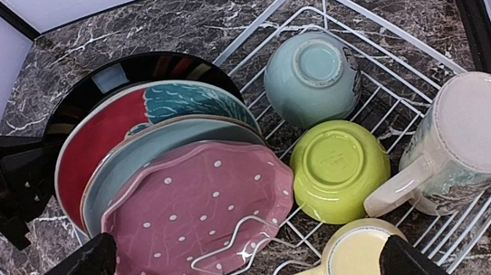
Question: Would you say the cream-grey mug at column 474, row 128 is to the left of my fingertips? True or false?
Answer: false

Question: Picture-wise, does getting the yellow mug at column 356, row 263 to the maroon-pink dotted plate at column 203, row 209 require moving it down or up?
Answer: up

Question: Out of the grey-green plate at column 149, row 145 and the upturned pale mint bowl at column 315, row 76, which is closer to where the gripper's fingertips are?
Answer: the grey-green plate

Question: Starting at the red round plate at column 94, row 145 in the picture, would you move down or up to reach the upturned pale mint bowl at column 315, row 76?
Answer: up

